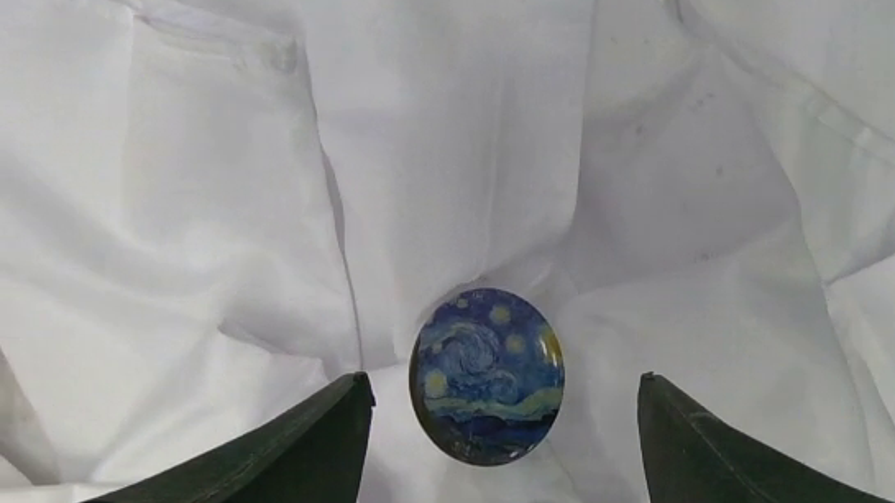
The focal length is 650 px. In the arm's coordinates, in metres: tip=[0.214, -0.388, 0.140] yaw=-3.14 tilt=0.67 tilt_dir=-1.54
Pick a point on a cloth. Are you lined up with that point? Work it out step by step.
Cloth: at (680, 127)
Spot straight below the gripper: (503, 384)
Gap right in the image: about 0.053 m
Gap up in the image: about 0.064 m
Image right, in the arm's axes = (cos(yaw), sin(yaw)) = (cos(-3.14), sin(-3.14)) = (-1.000, -0.002)
Image up, in the arm's axes = (-sin(yaw), cos(yaw)) = (0.002, -1.000)
Move = gap right * image right + gap up * image up = 0.053 * (-1.000, -0.002) + 0.064 * (0.002, -1.000) = (-0.053, -0.064) m
Goal = tip + move = (0.214, -0.388) + (-0.053, -0.064) = (0.161, -0.452) m
Distance to move = sqrt((-0.053)^2 + (-0.064)^2) = 0.083 m
Lined up (within 0.02 m)? 0.083 >= 0.02, so no
